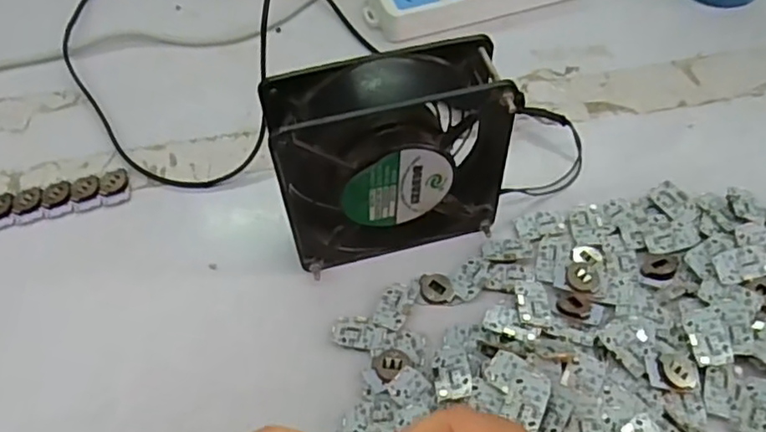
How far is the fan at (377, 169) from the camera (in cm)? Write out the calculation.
Edge pixels: (272, 163), (523, 101)
Real span ~ 14.0 cm
Span in pixels = sqrt((523 - 272)**2 + (163 - 101)**2) = 259 px
Focal length ~ 630 px
Depth = focal length * real span / span in pixels = 630 * 14.0 / 259 = 34.1 cm
